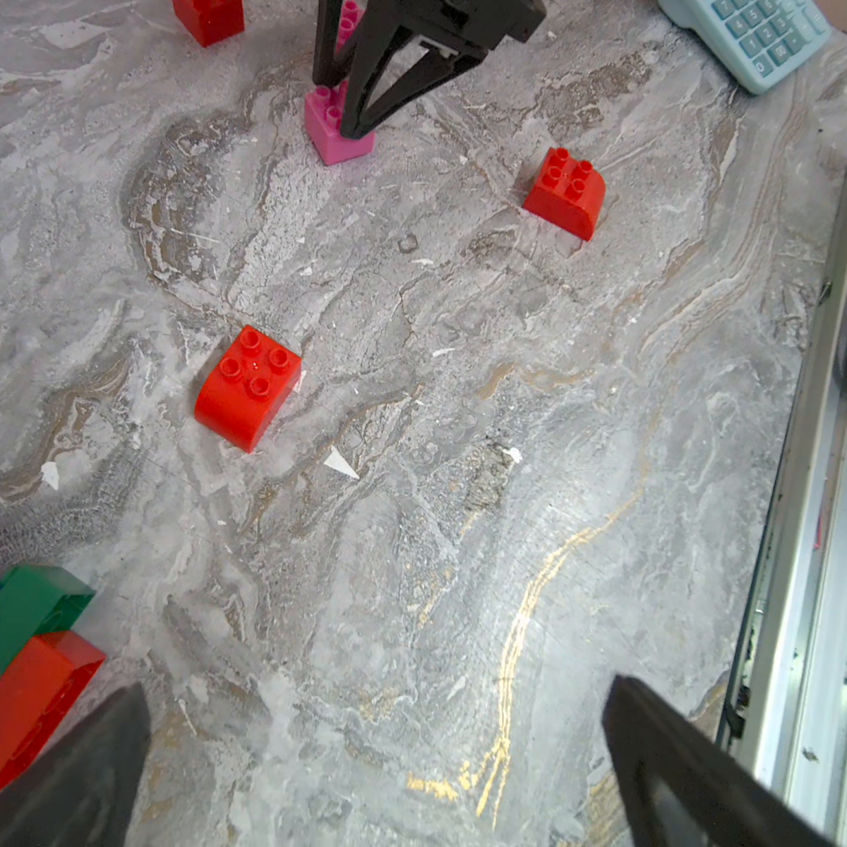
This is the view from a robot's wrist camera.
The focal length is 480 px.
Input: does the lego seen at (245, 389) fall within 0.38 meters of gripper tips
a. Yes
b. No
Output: a
